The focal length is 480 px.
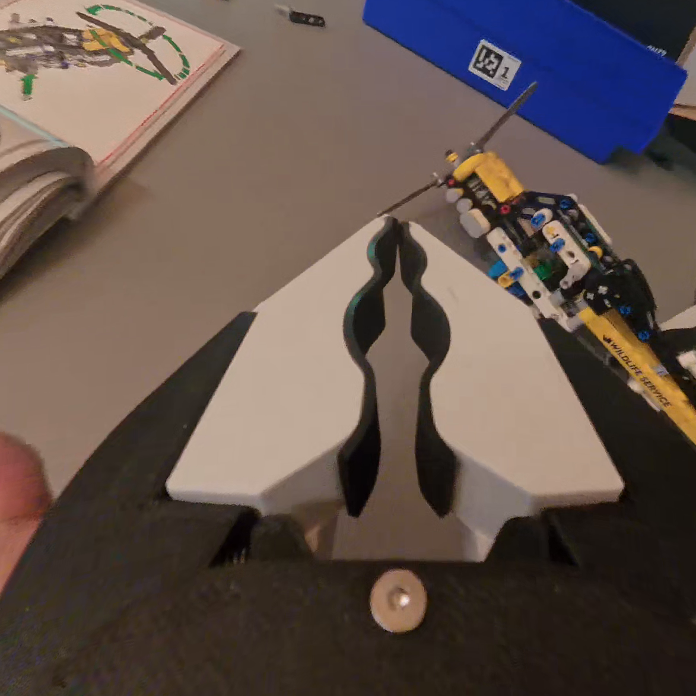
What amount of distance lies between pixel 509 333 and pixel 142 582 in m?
0.067

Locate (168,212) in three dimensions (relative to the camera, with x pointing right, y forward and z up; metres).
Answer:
(-0.089, 0.248, 0.072)

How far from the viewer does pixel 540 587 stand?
54 mm

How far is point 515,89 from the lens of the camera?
0.385 metres

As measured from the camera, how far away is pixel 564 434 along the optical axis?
2.83 inches

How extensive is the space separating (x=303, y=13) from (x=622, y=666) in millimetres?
460

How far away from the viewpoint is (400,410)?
0.228 meters

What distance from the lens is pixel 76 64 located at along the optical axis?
11.02 inches

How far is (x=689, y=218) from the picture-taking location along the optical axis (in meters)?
0.394

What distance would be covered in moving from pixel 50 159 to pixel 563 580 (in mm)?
234

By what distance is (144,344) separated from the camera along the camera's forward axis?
0.213 m

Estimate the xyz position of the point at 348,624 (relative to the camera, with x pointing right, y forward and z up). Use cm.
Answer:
(0.1, 5.4, -2.7)

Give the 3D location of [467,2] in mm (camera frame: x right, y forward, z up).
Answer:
(99, 348, 290)

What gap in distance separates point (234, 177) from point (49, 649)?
0.825 feet

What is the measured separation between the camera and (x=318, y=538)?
0.079 meters

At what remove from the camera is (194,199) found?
0.256 metres
